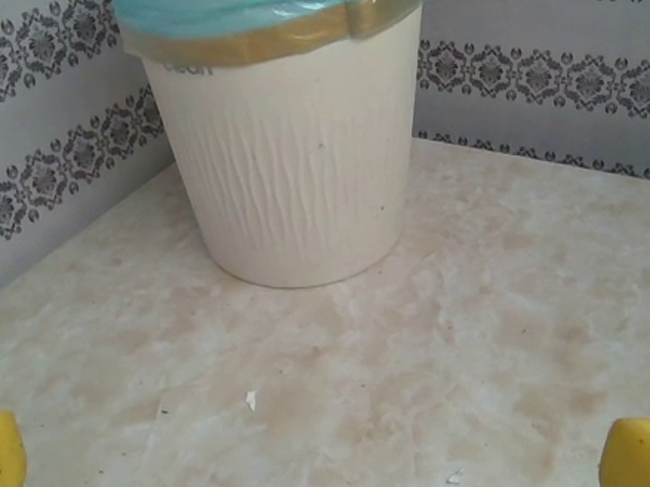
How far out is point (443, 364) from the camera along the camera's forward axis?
1.572 ft

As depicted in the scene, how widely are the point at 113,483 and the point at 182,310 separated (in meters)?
0.176

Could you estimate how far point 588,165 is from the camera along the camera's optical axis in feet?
2.495

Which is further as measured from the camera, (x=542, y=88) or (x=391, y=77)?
(x=542, y=88)

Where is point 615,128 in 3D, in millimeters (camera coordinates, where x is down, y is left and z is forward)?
(-142, -355, 718)

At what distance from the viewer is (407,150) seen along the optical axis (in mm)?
550

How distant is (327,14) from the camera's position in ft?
1.283

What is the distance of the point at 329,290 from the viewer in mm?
559

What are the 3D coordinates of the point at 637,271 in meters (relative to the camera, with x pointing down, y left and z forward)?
(0.026, -0.289, 0.544)

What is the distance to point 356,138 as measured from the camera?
47.2cm

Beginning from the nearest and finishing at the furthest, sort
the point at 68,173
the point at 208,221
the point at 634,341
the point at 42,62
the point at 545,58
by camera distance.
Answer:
the point at 634,341
the point at 208,221
the point at 42,62
the point at 68,173
the point at 545,58

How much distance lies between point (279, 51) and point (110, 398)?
1.018 ft

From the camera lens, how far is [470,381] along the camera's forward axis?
1.521 feet

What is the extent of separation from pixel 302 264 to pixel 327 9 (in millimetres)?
235

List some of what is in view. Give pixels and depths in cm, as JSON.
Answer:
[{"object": "bin", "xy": [287, 125], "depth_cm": 44.3}]

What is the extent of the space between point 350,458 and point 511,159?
17.57 inches

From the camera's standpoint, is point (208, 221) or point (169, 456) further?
point (208, 221)

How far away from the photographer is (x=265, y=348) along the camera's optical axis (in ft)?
1.668
